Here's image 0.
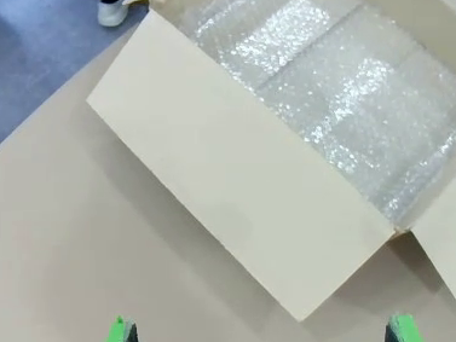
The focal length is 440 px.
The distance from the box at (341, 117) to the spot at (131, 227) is 10.8 inches.
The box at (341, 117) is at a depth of 19.7 inches.
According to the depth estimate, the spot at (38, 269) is 18.7 inches from the camera.
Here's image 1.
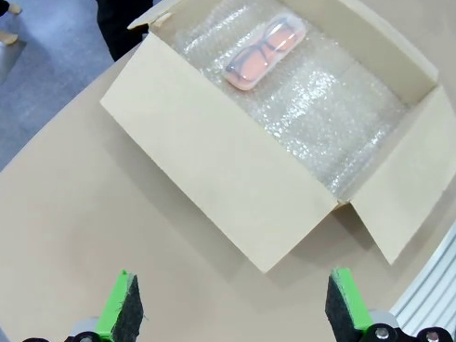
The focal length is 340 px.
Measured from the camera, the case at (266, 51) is 20.2 inches away.
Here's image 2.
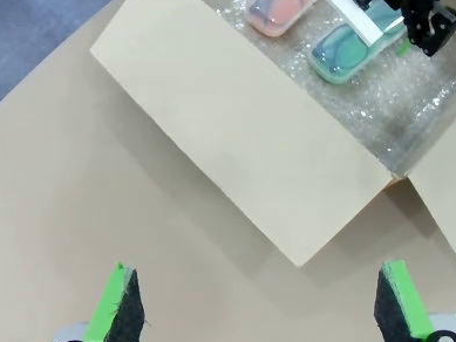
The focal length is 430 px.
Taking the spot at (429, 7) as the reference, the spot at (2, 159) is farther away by 5.5 inches.
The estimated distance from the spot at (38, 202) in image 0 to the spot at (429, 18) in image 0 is 20.9 inches.
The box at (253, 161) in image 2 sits 16.1 inches from the camera.
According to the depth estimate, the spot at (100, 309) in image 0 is 18.0 inches from the camera.
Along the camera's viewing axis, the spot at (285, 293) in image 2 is 17.9 inches out.
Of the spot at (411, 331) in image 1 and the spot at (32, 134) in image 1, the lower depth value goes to the spot at (411, 331) in image 1.
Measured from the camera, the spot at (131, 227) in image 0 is 19.1 inches away.
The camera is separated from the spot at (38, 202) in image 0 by 19.7 inches.
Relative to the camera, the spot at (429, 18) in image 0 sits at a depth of 19.1 inches.
